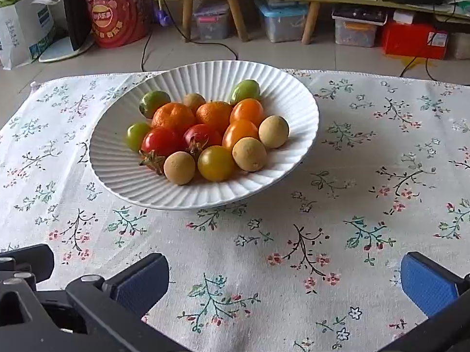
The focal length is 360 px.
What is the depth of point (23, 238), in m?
0.263
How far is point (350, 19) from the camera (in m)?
1.102
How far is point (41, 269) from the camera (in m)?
0.142
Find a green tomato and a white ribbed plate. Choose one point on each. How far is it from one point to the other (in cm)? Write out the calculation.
Green tomato: pixel (138, 130), depth ≈ 29.6 cm
White ribbed plate: pixel (116, 167), depth ≈ 28.1 cm
Difference in the image plane ≈ 3.5 cm
Depth difference = 29.6 - 28.1 = 1.5 cm
Straight-line distance = sqrt(difference in the image plane^2 + depth difference^2) = sqrt(3.5^2 + 1.5^2) = 3.8 cm
